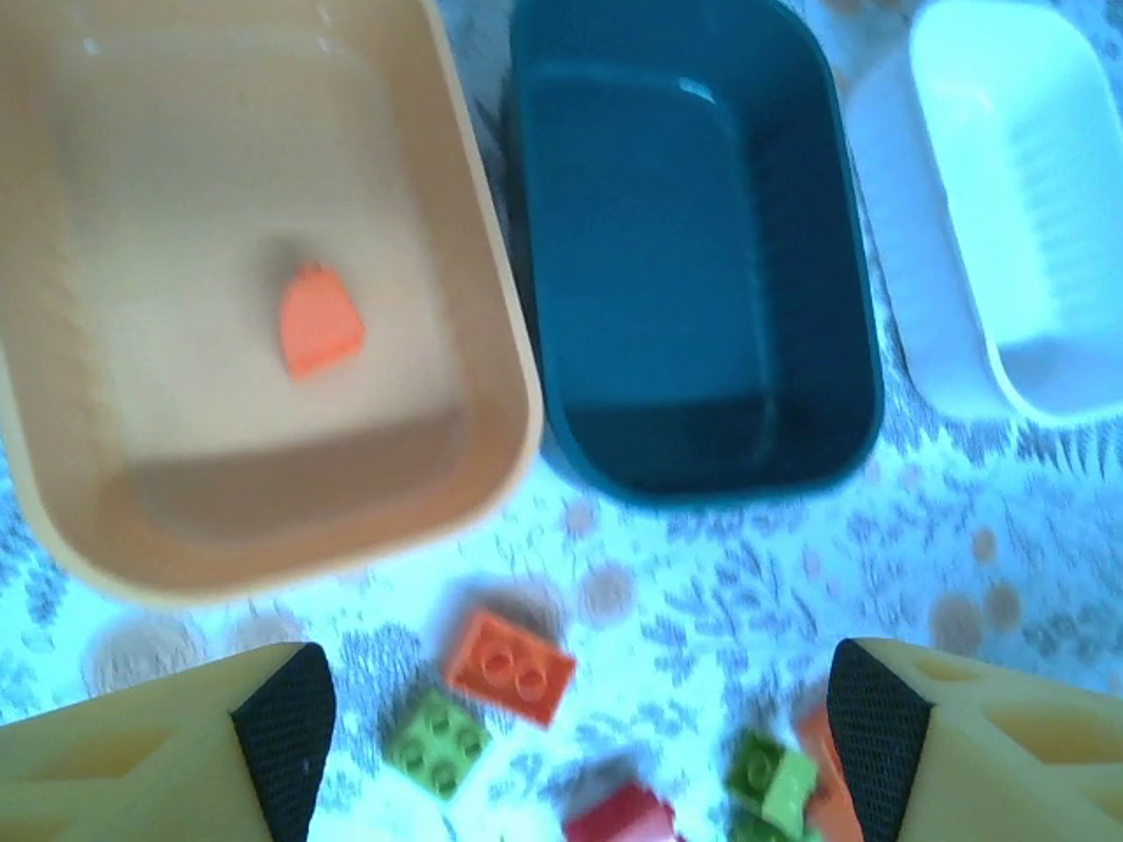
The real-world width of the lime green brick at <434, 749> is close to 32 millimetres.
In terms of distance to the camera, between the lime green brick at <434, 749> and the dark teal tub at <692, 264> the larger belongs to the dark teal tub.
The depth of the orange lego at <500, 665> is 279 millimetres.
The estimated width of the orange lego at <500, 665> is 31 millimetres.
